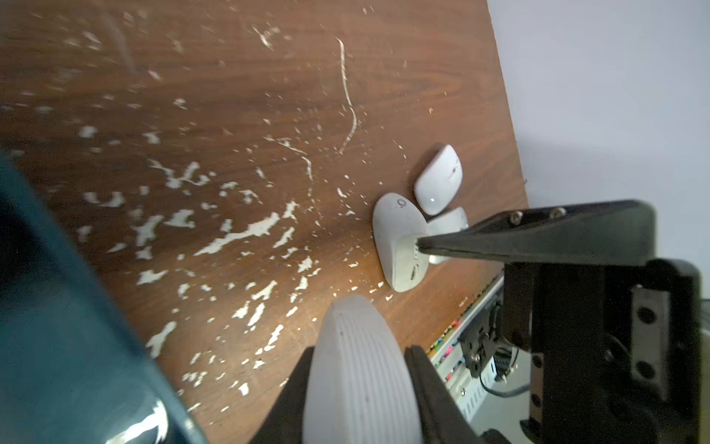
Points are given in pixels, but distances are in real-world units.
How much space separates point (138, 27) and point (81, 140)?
0.083 meters

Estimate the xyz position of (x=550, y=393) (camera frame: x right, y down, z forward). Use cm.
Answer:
(9.4, 7.9, 12.1)

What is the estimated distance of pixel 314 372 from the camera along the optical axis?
2.78 inches

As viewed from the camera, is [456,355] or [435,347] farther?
[456,355]

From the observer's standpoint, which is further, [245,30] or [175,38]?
[245,30]

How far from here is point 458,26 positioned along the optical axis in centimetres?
42.4

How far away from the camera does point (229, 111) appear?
0.672ft

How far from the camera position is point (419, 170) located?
341mm

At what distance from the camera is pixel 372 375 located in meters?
0.064

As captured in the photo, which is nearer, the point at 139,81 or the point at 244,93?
the point at 139,81

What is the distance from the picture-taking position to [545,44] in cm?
47.9

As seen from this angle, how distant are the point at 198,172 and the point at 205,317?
0.102 metres

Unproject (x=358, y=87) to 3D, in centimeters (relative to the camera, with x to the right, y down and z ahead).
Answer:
(0.2, -14.1, 28.7)

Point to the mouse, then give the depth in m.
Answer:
[400, 235], 0.268 m

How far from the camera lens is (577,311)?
0.113m

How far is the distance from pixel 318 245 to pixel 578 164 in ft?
1.877

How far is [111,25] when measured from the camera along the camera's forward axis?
0.165m

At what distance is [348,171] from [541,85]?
19.31 inches
